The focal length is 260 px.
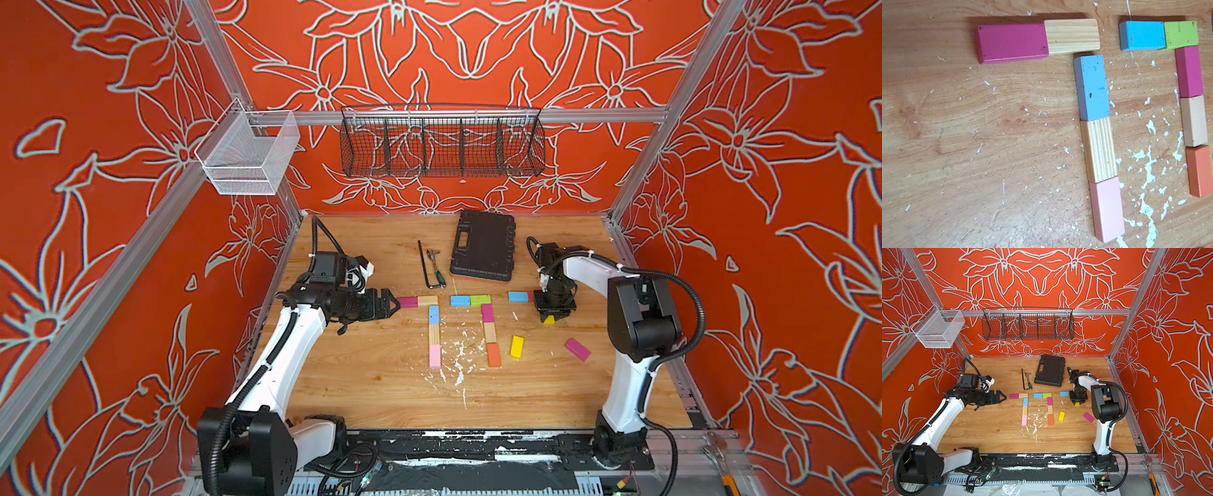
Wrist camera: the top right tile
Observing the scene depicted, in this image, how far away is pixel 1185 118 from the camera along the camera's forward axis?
0.334m

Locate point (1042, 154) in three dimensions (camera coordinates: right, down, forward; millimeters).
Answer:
(-4, 27, 257)

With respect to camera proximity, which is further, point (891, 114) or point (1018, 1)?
point (1018, 1)

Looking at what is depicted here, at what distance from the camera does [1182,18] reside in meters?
0.336

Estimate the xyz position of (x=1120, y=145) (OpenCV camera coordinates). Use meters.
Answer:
(0.083, 0.022, 0.297)

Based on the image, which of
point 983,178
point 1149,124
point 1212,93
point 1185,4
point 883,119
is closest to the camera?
point 883,119

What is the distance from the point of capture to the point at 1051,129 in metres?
0.260

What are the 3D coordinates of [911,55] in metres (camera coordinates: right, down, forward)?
(-0.104, -0.050, 0.207)

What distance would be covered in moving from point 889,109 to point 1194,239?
1.265 ft

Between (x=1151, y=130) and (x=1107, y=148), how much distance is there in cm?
7.9

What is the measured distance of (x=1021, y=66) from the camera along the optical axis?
0.802 ft

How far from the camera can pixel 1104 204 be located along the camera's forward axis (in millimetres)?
272

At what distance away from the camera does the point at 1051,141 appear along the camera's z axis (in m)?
0.260

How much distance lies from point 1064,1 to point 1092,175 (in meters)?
0.167

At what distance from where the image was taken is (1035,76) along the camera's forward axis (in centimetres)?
25.1

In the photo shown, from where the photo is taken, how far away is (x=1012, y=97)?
9.54 inches

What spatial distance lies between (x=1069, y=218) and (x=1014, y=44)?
0.556 feet

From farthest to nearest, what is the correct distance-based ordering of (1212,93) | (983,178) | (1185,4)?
1. (1212,93)
2. (1185,4)
3. (983,178)

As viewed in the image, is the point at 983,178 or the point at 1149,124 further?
the point at 1149,124

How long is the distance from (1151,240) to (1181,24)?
9.89 inches

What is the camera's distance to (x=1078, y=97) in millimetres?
268

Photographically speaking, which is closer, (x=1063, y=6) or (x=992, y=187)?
(x=992, y=187)

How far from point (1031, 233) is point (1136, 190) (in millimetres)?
133
